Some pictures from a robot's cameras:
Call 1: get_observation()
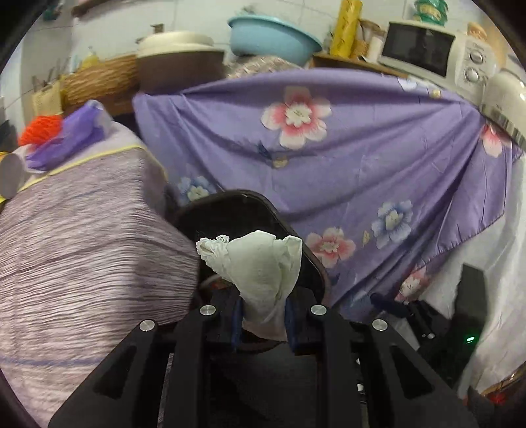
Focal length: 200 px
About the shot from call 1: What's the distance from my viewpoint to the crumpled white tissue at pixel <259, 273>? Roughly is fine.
Approx. 10 cm
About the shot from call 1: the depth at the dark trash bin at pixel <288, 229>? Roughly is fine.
Approx. 37 cm
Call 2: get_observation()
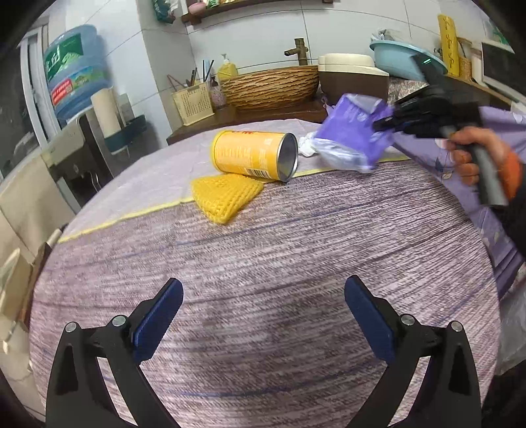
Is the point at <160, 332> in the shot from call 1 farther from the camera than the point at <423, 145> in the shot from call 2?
Nope
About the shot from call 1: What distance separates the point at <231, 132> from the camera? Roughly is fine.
Approx. 46 cm
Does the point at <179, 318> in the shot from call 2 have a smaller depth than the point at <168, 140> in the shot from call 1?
Yep
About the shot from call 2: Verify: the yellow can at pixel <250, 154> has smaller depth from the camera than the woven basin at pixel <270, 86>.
Yep
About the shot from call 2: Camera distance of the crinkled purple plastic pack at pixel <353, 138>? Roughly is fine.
Approx. 26 cm
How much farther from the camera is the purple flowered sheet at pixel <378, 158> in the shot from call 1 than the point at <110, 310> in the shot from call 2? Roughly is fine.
22 cm
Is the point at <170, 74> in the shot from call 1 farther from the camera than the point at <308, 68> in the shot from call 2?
Nope
